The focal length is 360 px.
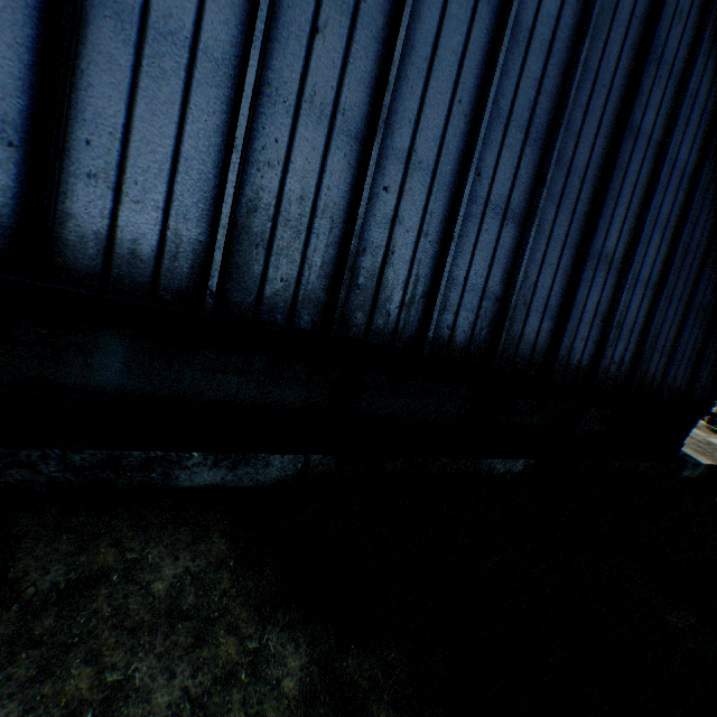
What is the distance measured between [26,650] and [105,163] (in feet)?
12.7

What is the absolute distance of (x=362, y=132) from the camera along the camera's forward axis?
13.6 ft

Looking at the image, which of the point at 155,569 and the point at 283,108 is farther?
the point at 283,108

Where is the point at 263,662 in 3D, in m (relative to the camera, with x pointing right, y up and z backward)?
(-0.79, -2.53, -2.98)

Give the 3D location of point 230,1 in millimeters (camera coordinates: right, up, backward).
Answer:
(-1194, 3320, -3336)

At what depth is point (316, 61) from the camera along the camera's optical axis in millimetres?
3768

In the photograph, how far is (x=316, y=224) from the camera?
13.5ft

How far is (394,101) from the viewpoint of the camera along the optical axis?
423cm

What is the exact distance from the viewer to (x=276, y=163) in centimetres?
380

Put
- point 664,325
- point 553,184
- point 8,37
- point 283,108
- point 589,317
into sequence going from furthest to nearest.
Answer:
point 664,325, point 589,317, point 553,184, point 283,108, point 8,37

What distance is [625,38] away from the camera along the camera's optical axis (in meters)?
5.70

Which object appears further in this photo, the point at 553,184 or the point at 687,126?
the point at 687,126

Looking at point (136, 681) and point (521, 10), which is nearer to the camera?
point (136, 681)

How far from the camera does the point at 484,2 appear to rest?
4480mm

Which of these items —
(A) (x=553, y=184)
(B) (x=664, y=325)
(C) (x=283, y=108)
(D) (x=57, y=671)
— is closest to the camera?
(D) (x=57, y=671)

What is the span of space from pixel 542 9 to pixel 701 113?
4.74 meters

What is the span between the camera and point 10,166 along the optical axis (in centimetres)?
292

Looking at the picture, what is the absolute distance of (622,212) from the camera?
6570mm

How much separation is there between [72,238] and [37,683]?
11.1 ft

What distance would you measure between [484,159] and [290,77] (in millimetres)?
2764

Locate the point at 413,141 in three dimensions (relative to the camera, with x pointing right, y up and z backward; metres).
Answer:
(0.69, 2.69, -4.45)

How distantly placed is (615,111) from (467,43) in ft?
10.6

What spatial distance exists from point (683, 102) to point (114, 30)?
8.90 m
